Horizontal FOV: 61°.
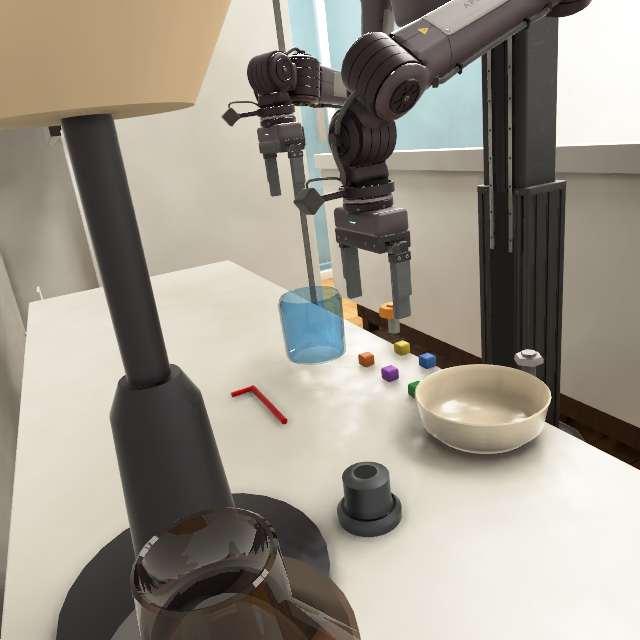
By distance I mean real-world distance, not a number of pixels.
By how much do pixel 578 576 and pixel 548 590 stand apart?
2.7 centimetres

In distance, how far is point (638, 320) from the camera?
4.637ft

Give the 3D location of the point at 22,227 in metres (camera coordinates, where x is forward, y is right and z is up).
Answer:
(3.358, -1.833, 0.570)

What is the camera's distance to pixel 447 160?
1.892 m

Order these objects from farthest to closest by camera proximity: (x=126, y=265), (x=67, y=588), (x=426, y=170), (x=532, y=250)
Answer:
(x=426, y=170) > (x=532, y=250) > (x=67, y=588) > (x=126, y=265)

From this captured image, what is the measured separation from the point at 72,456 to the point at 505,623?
1.598 feet

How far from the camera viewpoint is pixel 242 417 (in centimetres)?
66.4

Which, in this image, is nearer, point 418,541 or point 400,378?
point 418,541

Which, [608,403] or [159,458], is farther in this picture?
[608,403]

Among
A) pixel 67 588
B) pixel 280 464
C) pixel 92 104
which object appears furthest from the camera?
pixel 280 464

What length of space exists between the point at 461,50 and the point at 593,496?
47.8cm

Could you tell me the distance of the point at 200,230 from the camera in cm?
184.8

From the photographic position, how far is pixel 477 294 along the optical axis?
195.6 cm

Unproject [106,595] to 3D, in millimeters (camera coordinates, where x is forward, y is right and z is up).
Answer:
(395, -155, -200)

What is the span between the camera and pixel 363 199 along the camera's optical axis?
66.1 centimetres

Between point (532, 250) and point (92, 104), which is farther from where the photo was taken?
point (532, 250)

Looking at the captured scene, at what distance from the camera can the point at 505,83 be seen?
114.5 cm

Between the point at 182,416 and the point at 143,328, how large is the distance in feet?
0.198

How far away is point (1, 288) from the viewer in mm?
2925

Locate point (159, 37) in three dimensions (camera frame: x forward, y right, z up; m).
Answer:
(0.250, -0.074, 0.129)

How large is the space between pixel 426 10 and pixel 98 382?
87.8 cm

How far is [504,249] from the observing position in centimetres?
126.1

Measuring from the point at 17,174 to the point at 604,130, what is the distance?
4260 millimetres
